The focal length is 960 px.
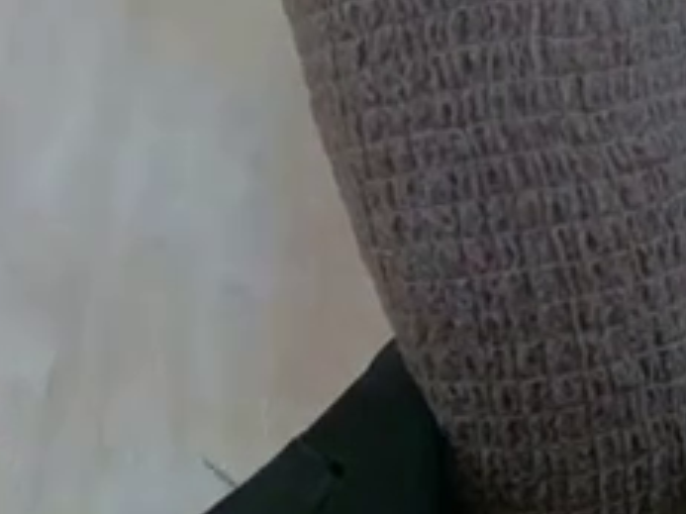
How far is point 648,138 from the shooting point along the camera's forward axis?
7.3cm

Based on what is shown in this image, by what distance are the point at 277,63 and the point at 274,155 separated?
0.089 feet

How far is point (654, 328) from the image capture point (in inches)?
2.95

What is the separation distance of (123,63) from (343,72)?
175 mm

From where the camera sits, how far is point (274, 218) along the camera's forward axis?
0.22 metres

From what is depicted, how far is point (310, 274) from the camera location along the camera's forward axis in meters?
0.22

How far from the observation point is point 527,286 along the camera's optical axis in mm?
74

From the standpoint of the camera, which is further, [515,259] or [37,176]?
[37,176]

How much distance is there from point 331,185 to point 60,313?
6.5 centimetres

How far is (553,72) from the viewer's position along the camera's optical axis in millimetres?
70

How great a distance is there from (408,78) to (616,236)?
0.066 ft

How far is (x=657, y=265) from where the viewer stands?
0.07 meters

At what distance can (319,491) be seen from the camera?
0.07 meters

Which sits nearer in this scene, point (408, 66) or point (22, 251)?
point (408, 66)

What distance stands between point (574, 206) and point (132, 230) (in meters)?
0.16

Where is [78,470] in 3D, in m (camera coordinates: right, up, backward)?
(-0.050, -0.041, -0.197)

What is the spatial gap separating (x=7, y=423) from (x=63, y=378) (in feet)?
0.04

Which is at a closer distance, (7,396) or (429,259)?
(429,259)

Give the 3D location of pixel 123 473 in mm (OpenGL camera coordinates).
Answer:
(-42, -42, -197)

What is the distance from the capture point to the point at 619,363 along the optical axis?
75 mm

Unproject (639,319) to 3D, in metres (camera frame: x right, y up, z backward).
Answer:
(0.023, -0.005, -0.074)
